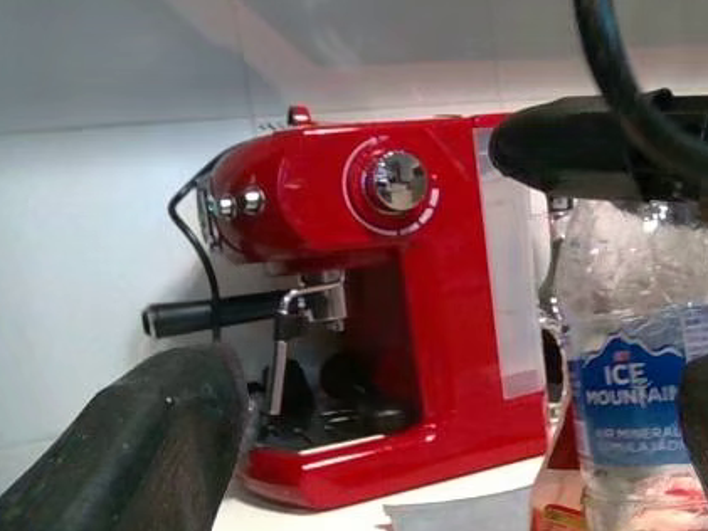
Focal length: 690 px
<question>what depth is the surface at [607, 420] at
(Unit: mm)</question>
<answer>201mm</answer>
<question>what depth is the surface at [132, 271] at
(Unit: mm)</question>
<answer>653mm</answer>
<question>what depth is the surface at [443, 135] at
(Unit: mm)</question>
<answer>506mm</answer>
